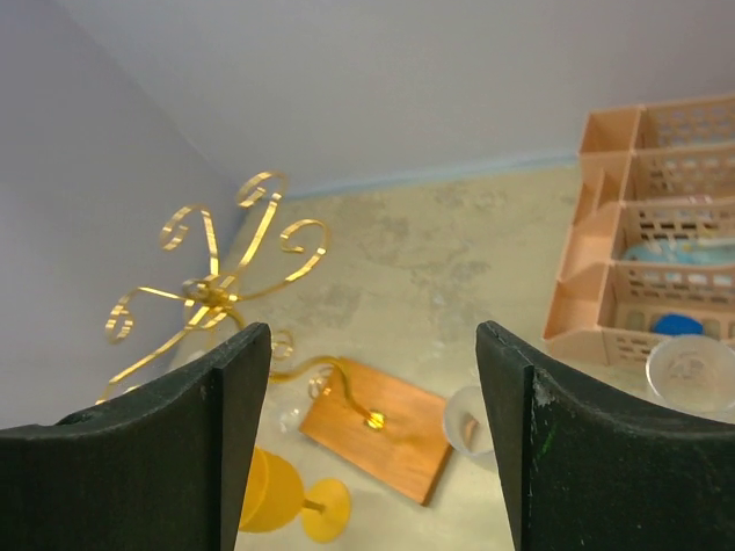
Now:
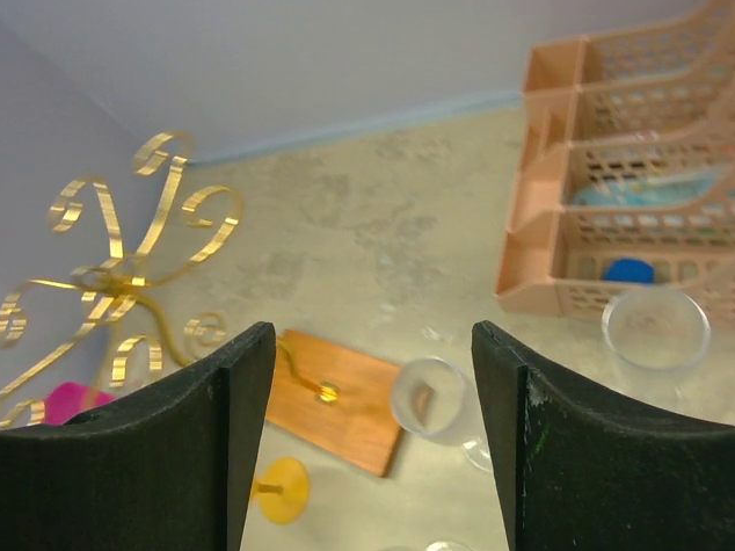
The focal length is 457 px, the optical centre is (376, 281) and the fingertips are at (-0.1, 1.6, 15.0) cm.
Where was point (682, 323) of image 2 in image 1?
[724, 372]
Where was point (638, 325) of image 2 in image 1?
[681, 372]
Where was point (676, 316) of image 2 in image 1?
[718, 365]
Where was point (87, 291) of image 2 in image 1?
[189, 300]
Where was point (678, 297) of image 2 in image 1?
[720, 347]
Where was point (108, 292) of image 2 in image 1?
[207, 303]
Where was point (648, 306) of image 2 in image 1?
[691, 351]
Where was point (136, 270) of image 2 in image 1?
[230, 286]
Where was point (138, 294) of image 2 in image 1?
[230, 306]
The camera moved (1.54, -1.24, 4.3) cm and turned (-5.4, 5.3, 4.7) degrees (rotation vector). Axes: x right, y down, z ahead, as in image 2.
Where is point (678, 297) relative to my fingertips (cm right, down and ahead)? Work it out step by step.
Match in image 1: (720, 347)
Lens distortion: small
Without the rotation = (720, 347) rotated by (5.4, -5.3, -4.7) degrees = (658, 276)
Shift in y = 276 − 297 = -21 px
Pixels from centre = 276 − 281 = -5 px
Depth = (focal length × move down − pixels from centre × move ahead) ÷ shift = (457 × (-1.24) − (-5) × 4.3) ÷ (-21) = (-566.68 − (-21.5)) ÷ (-21) = -545.18 ÷ (-21) = 26.0 cm
Right of the camera ≈ 17.4 cm
Down from the camera ≈ 0.9 cm
From the fingertips = (right, down, depth) − fingertips = (17.4, 0.9, 26.0) − (-0.1, 1.6, 15.0) = (17.5, -0.7, 11.0) cm
Between the fingers? no
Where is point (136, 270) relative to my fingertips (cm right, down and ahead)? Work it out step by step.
Match in image 1: (230, 286)
Lens distortion: small
Without the rotation = (230, 286) rotated by (5.4, -5.3, -4.7) degrees = (181, 256)
Shift in x = 181 − 136 = 45 px
Pixels from centre = 181 − 376 = -195 px
Depth = (focal length × move right − pixels from centre × move ahead) ÷ shift = (457 × 1.54 − (-195) × 4.3) ÷ 45 = (703.78 − (-838.5)) ÷ 45 = 1542.28 ÷ 45 = 34.3 cm
Right of the camera ≈ -18.3 cm
Down from the camera ≈ -0.8 cm
From the fingertips = (right, down, depth) − fingertips = (-18.3, -0.8, 34.3) − (-0.1, 1.6, 15.0) = (-18.2, -2.4, 19.3) cm
Between the fingers? no
